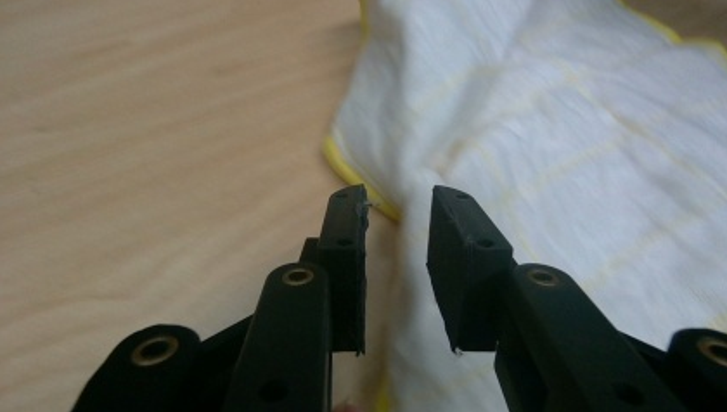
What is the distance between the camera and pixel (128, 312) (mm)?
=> Roughly 139 millimeters from the viewpoint.
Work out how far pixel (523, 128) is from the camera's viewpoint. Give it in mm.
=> Maybe 184 millimeters.
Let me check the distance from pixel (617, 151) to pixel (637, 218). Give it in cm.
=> About 3.8 centimeters apart.
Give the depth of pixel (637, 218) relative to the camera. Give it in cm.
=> I'd say 16.3 centimeters.
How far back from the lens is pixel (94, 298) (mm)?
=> I'd estimate 141 millimeters.
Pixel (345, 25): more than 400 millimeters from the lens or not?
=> No
